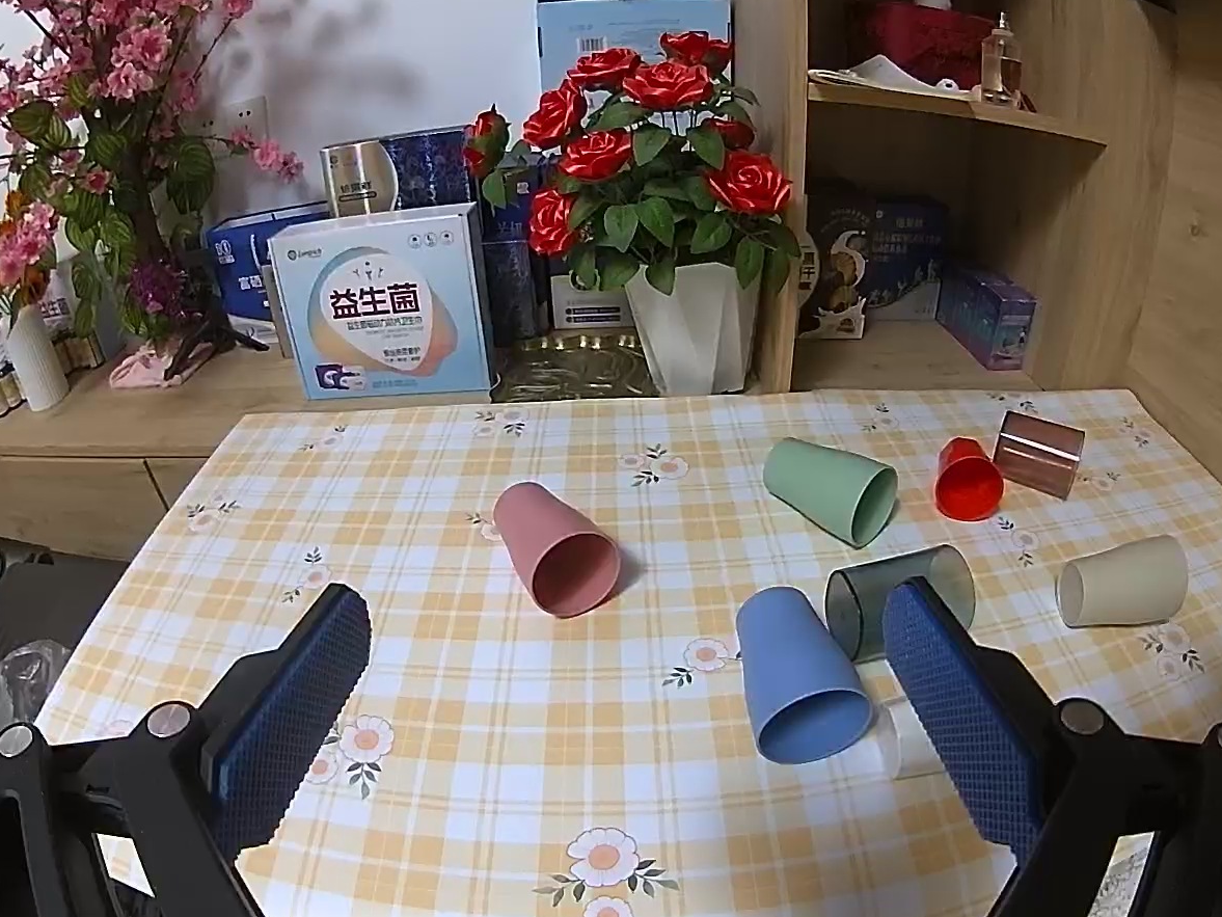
> Trimming the image upward from its lower edge, which of the blue cup seen at 820,726 or the green cup seen at 843,491 is the first to be trimmed off?
The blue cup
> Suppose a sound pulse were emitted from the camera. Which would it hit sooner, the red cup seen at 970,482 or the blue cup seen at 820,726?
The blue cup
> Drag the blue cup seen at 820,726 horizontally toward the nearest side edge of the frame. Which of its sides is at the back, left or right?
Left
> If the column index for the red cup seen at 970,482 were accidentally copied from the pink cup seen at 584,571, would it be too large or too small, with columns numbered left to right?
Too small
> To keep a tool well away from the green cup seen at 843,491, on which side of the pink cup seen at 584,571 should it wait, left or right in the image?
Left
